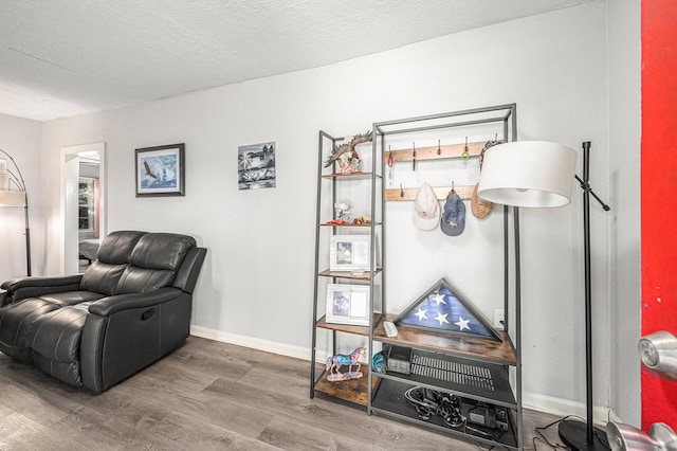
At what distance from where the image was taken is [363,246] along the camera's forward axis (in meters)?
1.91

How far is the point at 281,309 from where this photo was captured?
7.93ft

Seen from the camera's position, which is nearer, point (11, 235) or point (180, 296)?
point (180, 296)

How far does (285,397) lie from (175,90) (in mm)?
2980

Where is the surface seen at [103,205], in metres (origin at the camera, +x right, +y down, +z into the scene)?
(-2.80, -0.23, 3.30)

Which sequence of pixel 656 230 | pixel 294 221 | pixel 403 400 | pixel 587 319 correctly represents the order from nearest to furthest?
pixel 656 230
pixel 587 319
pixel 403 400
pixel 294 221

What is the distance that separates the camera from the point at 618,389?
150 cm

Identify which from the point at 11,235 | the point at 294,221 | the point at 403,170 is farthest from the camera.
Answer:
the point at 11,235

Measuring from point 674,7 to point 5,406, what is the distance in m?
3.14

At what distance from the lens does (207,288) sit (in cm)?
274

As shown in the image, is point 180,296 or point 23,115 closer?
point 180,296

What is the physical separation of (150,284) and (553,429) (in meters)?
3.01

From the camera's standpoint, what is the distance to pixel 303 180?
2.35m

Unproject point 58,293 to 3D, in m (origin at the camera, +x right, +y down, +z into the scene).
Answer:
(-2.53, 0.62, 2.50)

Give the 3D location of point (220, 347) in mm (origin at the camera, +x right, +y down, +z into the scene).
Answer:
(-1080, 1119, 2535)

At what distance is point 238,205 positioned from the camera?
2611 mm

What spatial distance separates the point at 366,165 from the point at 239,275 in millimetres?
1548

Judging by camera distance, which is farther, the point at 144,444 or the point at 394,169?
the point at 394,169

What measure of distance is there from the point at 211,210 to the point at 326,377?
187 centimetres

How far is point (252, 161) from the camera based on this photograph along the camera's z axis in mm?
2520

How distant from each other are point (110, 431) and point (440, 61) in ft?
9.96

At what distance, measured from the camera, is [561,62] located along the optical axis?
1663 millimetres

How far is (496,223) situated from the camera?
1791mm
